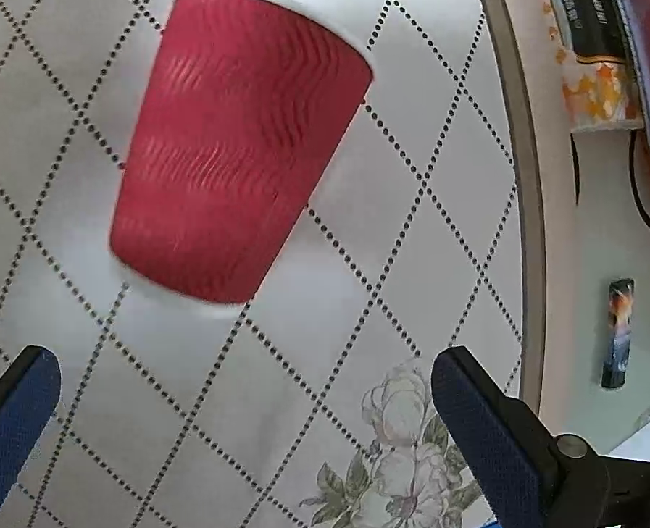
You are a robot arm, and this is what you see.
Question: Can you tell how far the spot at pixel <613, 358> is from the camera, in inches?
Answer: 11.1

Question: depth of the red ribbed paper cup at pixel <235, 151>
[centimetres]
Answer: 13.4

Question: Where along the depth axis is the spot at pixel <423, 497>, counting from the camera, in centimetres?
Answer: 26.1

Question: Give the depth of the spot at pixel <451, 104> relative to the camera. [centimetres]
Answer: 23.0

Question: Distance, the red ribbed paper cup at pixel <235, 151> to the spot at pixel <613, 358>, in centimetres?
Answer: 30.9

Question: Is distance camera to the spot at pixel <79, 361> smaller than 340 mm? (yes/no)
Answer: Yes

